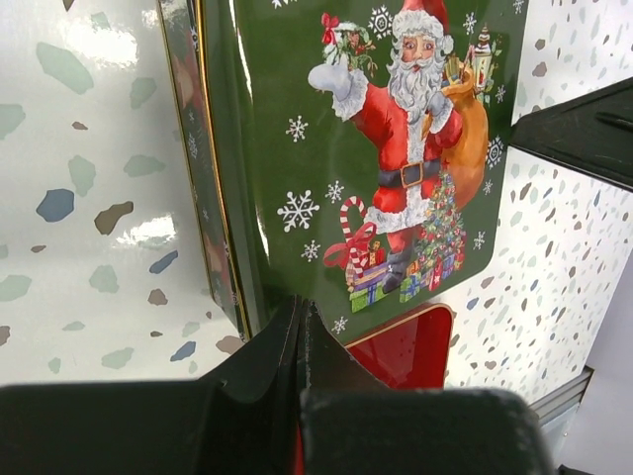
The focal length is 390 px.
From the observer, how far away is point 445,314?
0.327 m

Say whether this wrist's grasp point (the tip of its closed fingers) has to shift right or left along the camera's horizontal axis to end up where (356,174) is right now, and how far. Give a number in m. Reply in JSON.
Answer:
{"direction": "right", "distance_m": 0.022}

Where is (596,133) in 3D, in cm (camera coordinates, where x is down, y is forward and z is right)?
(-4.9, 17.4, 12.5)

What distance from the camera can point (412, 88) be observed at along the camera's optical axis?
0.162 m

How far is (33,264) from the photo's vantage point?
0.542 ft

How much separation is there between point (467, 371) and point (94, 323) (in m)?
0.381

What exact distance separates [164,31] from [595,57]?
1.279 ft

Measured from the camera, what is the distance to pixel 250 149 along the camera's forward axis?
12.9cm

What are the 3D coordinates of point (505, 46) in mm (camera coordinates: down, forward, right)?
(-98, 192, 92)

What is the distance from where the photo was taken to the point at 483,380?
46.3 cm

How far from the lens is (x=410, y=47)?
0.508 feet

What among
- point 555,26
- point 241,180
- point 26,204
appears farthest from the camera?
point 555,26

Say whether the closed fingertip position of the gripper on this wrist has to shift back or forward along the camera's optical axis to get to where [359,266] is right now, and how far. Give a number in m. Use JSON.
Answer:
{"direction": "forward", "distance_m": 0.029}

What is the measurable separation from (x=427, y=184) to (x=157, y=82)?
13.2 centimetres

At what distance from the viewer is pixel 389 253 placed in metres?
0.187

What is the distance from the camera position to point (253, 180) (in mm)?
133

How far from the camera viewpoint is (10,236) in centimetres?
15.7

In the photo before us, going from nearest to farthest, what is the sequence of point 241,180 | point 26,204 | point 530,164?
1. point 241,180
2. point 26,204
3. point 530,164

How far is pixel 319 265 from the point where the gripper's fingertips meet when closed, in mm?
21

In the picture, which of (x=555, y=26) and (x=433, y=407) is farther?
(x=555, y=26)

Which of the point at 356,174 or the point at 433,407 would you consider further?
the point at 356,174

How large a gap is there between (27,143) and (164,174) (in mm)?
53

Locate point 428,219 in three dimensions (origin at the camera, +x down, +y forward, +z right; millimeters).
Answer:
(-11, 197, 54)

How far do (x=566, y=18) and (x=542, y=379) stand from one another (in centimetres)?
49.6

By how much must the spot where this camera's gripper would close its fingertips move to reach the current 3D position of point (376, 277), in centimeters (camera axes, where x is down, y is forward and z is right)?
(-0.7, 3.8, 3.4)

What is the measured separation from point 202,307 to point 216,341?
27 mm

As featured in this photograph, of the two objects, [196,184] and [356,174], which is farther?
[196,184]
